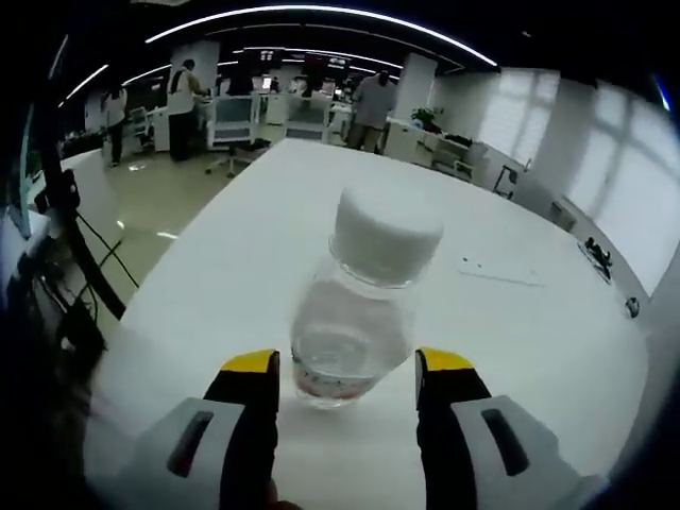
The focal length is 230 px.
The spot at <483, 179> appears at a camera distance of 266.2 cm.
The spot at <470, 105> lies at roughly 365.1 cm from the camera.
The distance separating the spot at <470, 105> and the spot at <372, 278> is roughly 558.6 cm.
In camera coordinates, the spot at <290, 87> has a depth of 255.1 cm.
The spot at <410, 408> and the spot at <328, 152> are 71.4 cm apart.
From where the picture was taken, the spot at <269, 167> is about 51.0 cm away.
